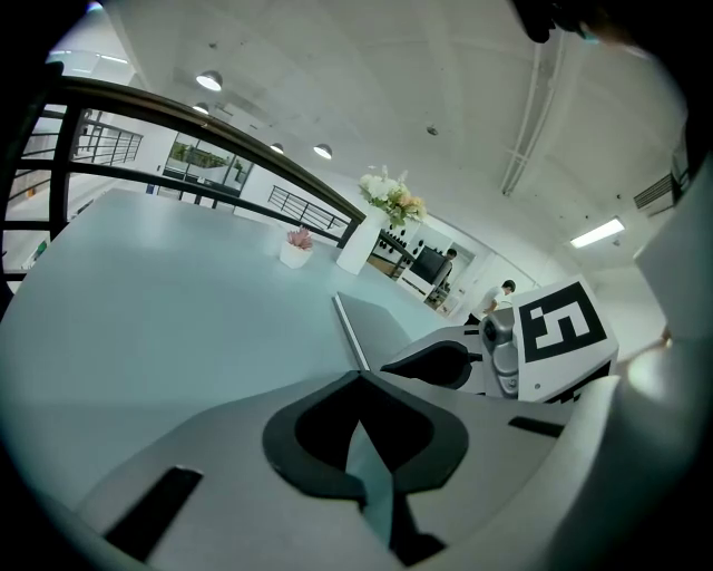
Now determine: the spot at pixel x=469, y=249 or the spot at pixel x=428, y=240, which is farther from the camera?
The spot at pixel x=428, y=240.
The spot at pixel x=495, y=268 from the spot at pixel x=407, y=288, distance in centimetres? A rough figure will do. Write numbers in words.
Two hundred sixty-six centimetres.
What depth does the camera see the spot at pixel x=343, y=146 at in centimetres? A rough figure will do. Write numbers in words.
Four hundred fourteen centimetres.
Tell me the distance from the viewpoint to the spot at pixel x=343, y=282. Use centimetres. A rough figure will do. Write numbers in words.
Forty-four centimetres.
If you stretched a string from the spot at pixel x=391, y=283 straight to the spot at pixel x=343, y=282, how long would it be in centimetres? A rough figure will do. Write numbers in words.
Forty-six centimetres.
